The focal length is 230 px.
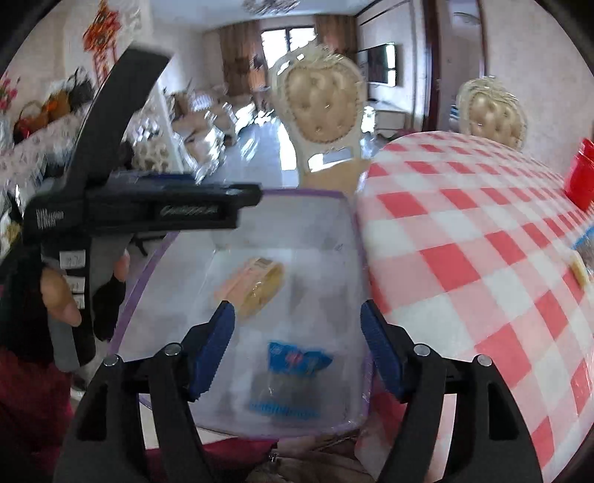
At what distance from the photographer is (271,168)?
2357 mm

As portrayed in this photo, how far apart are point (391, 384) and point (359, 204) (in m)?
0.254

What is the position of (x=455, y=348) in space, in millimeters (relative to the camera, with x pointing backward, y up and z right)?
(-137, -80, 125)

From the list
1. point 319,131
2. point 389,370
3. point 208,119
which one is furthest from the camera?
point 208,119

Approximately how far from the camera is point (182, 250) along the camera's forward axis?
323mm

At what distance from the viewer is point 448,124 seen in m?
2.111

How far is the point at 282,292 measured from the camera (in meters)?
0.352

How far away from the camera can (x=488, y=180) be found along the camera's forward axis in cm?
34.3

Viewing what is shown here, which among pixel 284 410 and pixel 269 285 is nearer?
pixel 284 410

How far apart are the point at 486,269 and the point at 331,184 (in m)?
0.800

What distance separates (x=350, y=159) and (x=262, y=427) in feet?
3.847

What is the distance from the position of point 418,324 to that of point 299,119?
0.962 m

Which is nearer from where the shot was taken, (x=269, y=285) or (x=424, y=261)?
(x=424, y=261)

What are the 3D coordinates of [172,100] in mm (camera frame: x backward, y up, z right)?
(-2112, 1839, -1574)

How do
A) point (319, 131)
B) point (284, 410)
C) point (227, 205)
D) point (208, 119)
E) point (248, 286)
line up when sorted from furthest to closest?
point (208, 119)
point (319, 131)
point (248, 286)
point (284, 410)
point (227, 205)

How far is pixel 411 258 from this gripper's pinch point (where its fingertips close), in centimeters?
14.3

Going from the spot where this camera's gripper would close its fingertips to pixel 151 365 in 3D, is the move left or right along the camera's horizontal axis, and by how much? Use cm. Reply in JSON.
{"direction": "left", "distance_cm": 5.4}

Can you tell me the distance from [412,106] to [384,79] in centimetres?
95.8

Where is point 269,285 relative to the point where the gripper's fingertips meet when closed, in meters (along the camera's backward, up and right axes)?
(-0.193, -0.018, -0.041)

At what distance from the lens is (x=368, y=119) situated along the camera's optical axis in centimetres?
275.4

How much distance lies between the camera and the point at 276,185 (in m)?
2.033

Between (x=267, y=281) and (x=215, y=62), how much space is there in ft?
17.694

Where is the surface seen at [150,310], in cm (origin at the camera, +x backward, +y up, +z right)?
(-23.7, -8.0, -18.5)

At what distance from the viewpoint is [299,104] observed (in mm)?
856

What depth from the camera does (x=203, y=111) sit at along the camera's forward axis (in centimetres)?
233.7

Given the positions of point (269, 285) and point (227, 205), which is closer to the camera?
point (227, 205)

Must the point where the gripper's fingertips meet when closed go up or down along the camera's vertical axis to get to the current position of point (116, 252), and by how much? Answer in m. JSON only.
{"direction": "up", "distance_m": 0.033}
